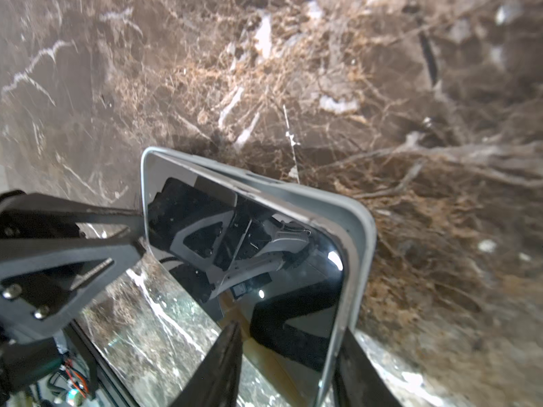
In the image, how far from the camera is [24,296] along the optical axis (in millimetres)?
143

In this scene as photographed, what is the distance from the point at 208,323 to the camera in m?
0.163

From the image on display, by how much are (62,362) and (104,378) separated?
0.099m

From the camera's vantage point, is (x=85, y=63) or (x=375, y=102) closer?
(x=375, y=102)

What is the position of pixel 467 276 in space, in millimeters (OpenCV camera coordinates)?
(66, 23, 73)

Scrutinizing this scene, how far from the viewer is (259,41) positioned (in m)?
0.104

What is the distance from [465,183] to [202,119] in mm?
127

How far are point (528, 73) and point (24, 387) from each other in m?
0.559

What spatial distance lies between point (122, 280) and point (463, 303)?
0.891 ft

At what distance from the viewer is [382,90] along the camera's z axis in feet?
0.257

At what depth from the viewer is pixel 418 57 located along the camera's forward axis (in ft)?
0.233

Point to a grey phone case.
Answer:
(358, 246)

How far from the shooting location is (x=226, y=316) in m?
0.117

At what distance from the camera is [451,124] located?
6.9cm

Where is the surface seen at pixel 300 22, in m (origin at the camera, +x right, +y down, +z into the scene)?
(0.012, -0.069, 0.092)

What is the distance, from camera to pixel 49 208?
0.533ft

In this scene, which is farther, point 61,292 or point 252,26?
point 61,292

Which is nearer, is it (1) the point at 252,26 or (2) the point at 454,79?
(2) the point at 454,79
